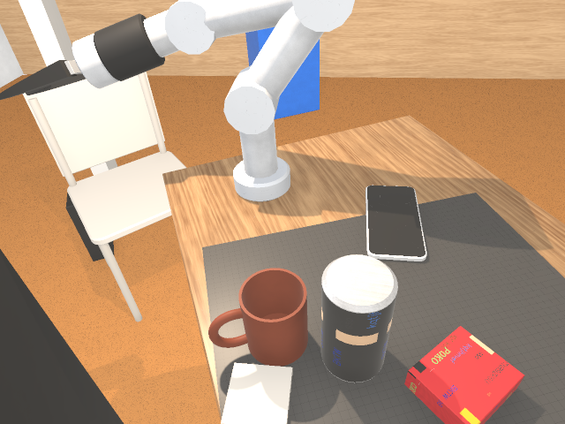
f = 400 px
the depth at the can located at x=356, y=316? No need to be exact.

roughly 33 cm

Of the phone located at x=394, y=223 and the box located at x=463, y=380, which is a longer way from the camera?

the phone

what is distance of the mug located at x=268, y=303 to the camera
No need to be exact.

roughly 46 cm

From this vantage point, how far off is the point at x=66, y=246? No need to be exact.

roughly 199 cm

So which is further, the point at x=556, y=297 or the point at x=484, y=420?

the point at x=556, y=297

